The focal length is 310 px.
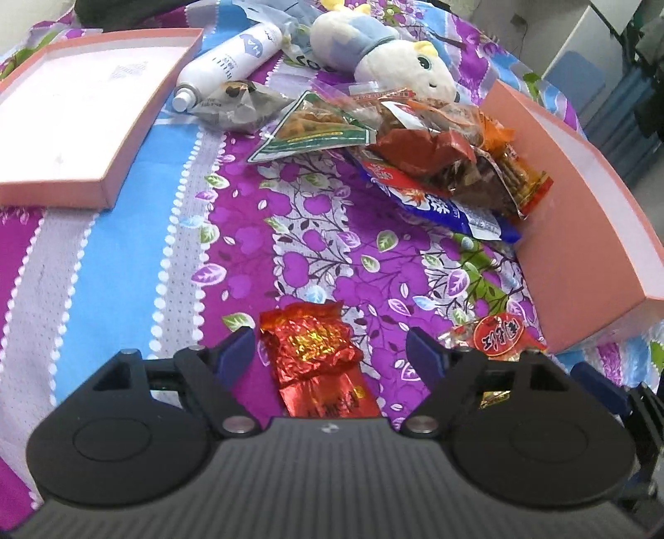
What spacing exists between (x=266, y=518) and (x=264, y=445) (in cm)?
1.8

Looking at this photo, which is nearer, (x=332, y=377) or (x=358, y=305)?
(x=332, y=377)

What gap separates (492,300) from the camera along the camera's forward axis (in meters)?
0.243

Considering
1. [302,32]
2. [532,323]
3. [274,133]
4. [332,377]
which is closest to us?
[332,377]

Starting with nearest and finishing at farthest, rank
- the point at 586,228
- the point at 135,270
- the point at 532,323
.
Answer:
the point at 135,270, the point at 586,228, the point at 532,323

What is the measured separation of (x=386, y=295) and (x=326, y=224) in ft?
0.236

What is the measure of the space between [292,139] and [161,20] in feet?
1.377

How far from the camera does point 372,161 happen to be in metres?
0.297

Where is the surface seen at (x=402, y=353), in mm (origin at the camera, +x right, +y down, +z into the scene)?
(49, 64, 204)

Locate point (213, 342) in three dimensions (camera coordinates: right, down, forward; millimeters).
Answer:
(-67, 46, 163)

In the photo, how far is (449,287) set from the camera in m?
0.243

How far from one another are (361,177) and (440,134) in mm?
80

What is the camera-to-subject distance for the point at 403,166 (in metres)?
0.289

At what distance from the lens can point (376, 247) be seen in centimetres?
24.7

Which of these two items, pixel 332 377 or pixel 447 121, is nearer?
pixel 332 377

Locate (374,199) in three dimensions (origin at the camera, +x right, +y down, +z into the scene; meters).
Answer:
(0.038, -0.054, 0.271)

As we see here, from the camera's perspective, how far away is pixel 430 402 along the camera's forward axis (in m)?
0.068

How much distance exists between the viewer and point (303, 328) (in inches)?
6.08

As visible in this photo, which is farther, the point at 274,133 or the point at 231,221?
the point at 274,133

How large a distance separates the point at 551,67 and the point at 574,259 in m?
1.978

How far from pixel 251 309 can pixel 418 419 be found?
0.140 metres

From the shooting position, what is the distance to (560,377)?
2.76 inches

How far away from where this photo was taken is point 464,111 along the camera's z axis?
29.4 centimetres
